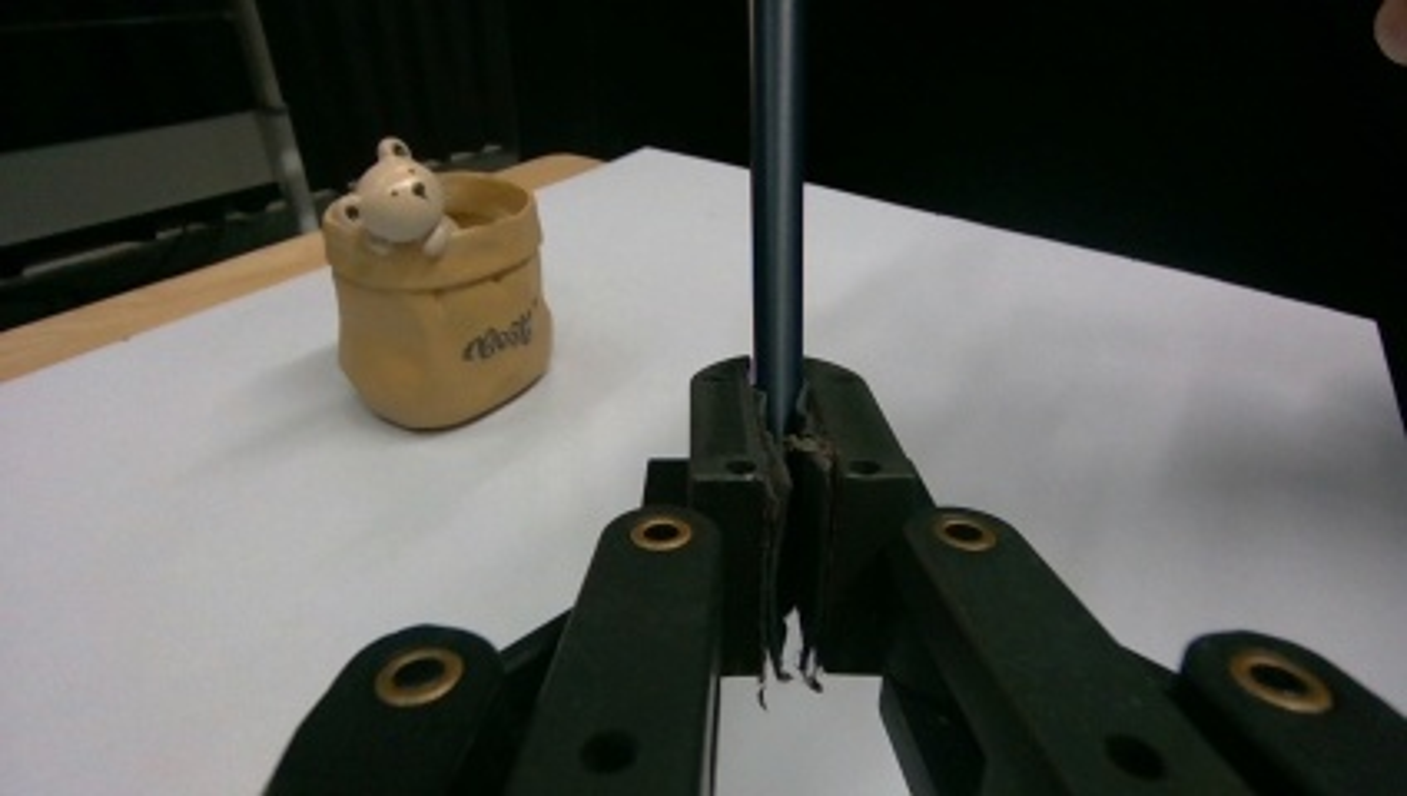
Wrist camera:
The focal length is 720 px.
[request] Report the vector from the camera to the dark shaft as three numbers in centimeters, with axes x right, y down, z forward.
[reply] (0.9, -2.4, 8.7)
